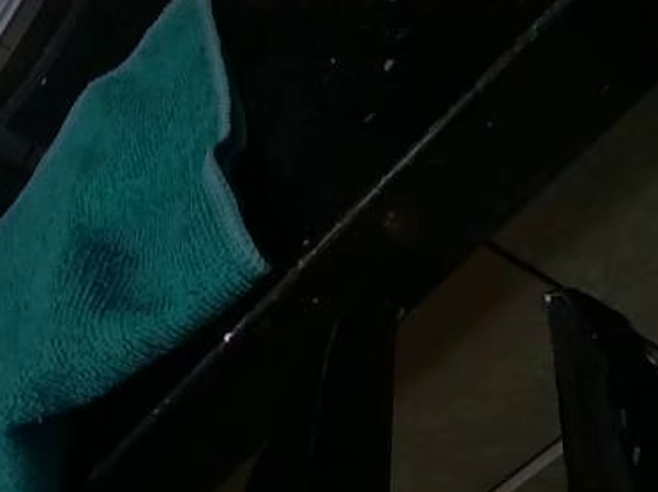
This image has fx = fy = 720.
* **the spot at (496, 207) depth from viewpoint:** 18.3 cm
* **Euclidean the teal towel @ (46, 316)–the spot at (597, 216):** 17.9 cm
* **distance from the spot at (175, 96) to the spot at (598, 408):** 19.5 cm
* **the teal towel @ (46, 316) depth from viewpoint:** 20.6 cm
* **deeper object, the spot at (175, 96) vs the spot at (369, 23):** the spot at (175, 96)
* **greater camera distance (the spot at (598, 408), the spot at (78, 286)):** the spot at (78, 286)
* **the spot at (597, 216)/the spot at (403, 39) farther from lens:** the spot at (597, 216)
